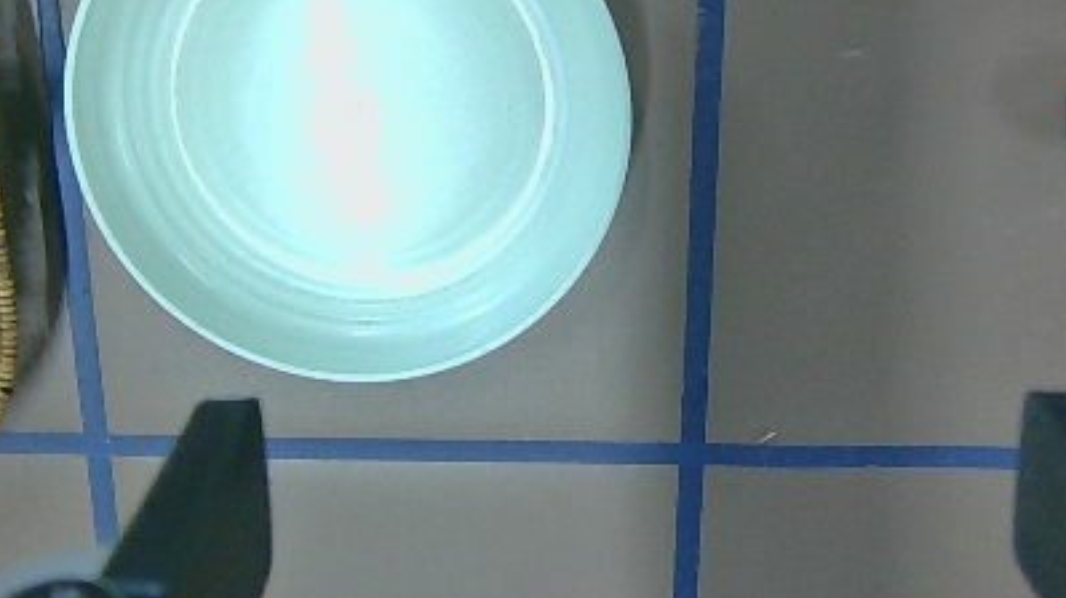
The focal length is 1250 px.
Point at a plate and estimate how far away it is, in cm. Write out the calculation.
Pixel: (343, 100)
Edge pixels: (65, 108), (631, 108)
Apparent size = 631 - 65 = 566 px
True size ≈ 19.6 cm
Depth = focal length * true size / apparent size = 1250 * 19.6 / 566 = 43.3 cm
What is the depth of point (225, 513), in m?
0.13
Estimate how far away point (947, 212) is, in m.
0.46
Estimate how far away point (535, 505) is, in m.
0.50
